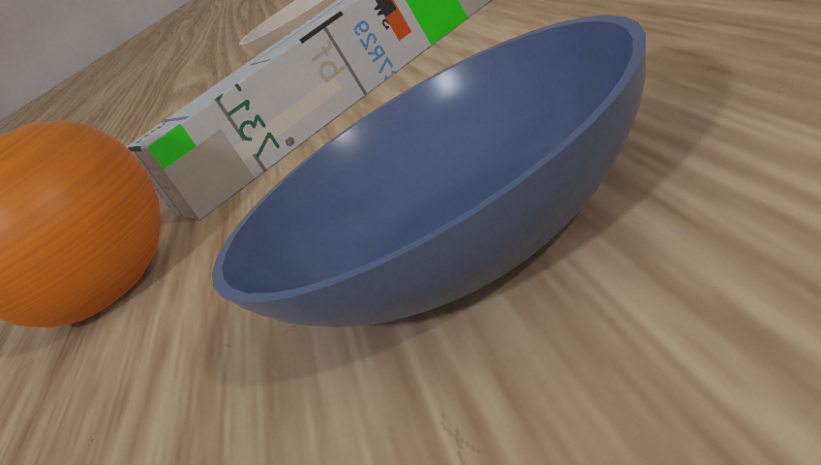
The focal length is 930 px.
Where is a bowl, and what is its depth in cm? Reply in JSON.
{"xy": [441, 178], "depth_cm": 26.8}
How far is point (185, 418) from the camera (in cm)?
23.8
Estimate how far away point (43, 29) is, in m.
3.48
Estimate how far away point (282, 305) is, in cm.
19.0
